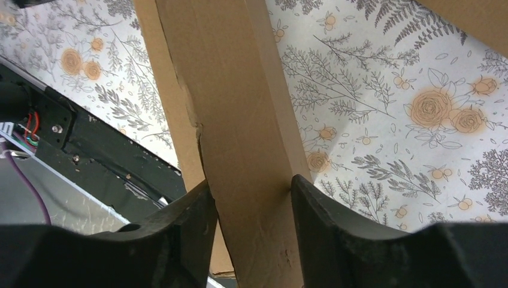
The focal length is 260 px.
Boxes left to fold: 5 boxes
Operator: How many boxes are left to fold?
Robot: There are 5 boxes left to fold.
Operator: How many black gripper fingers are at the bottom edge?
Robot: Two fingers
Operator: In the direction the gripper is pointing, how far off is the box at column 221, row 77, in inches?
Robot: 1.3 in
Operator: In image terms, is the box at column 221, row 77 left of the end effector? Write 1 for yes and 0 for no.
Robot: 1
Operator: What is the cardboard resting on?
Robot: The cardboard is on a white surface with a floral pattern.
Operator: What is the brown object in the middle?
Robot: Box
